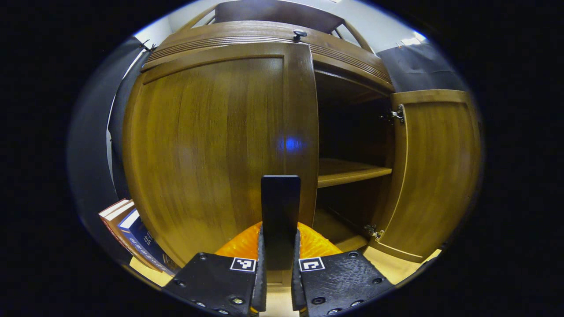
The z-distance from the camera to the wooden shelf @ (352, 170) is 26.1 centimeters.
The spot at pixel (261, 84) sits 12.2 centimeters from the camera.
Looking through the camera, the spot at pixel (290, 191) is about 9.8 centimeters away.
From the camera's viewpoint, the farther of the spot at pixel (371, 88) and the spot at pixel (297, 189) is the spot at pixel (371, 88).
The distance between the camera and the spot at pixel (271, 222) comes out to 10.1 centimeters.
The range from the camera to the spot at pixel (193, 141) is 12.1 centimeters.
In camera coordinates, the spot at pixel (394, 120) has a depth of 23.8 centimeters.
